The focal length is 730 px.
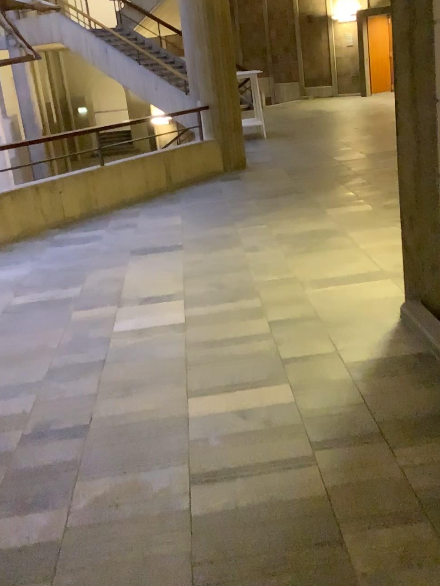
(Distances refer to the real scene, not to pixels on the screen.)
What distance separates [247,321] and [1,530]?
2059 mm

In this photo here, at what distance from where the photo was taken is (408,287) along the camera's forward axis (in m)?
4.32

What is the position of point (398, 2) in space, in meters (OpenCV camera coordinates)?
(0.94, -1.52, 3.69)

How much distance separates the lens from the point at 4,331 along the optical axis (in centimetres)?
478

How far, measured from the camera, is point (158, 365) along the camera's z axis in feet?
13.0

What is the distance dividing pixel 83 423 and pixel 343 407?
1191 millimetres

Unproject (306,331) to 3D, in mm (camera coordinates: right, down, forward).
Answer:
(492, 220, 4176)

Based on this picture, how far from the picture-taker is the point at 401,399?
3274mm

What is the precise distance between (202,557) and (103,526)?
16.7 inches

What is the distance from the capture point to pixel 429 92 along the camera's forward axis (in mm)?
3767

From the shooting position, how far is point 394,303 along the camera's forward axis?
4.45 m

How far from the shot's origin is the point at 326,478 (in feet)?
9.08

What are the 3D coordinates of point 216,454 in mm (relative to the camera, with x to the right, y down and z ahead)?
(-11, 660, 3036)

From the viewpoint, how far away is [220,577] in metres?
2.35

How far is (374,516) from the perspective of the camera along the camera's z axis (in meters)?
2.52
